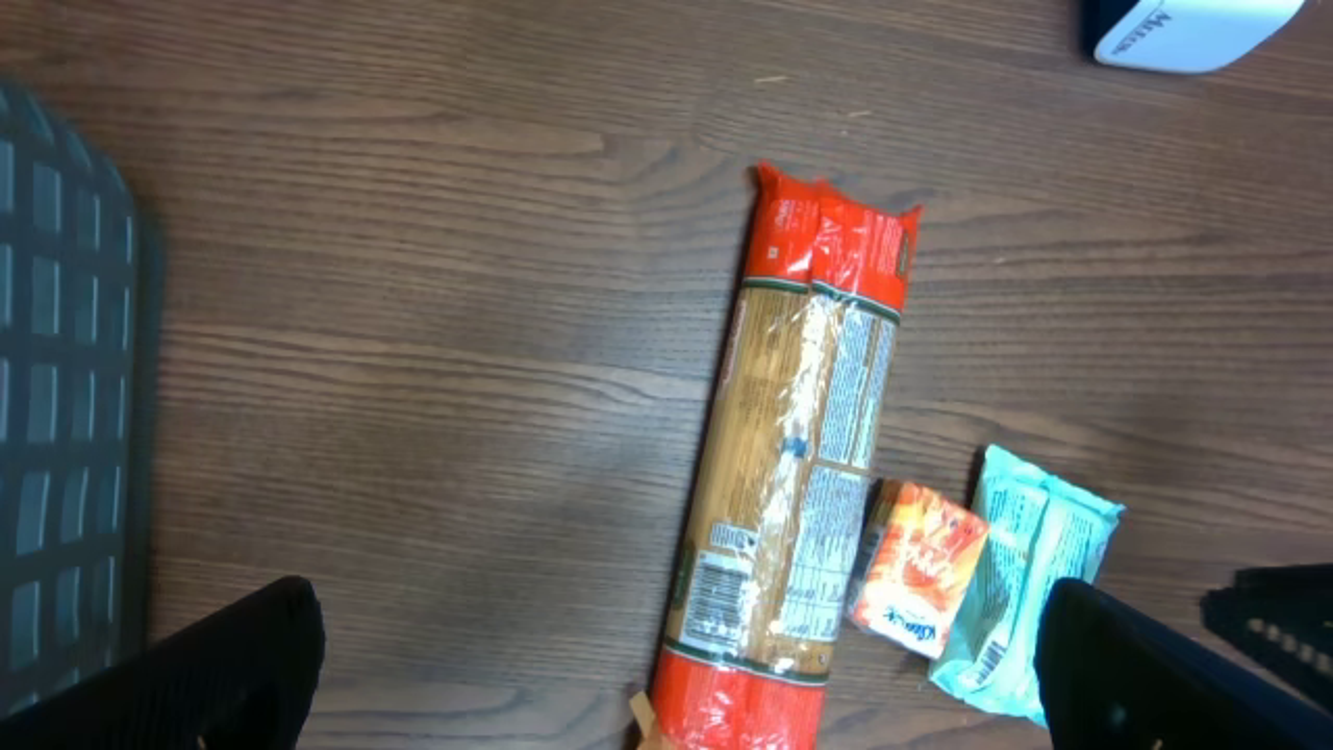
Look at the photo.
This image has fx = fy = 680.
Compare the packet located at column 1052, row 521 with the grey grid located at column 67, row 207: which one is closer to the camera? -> the grey grid
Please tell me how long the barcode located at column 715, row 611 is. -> ~4.2 cm
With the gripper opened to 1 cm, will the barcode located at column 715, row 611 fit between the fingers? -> no
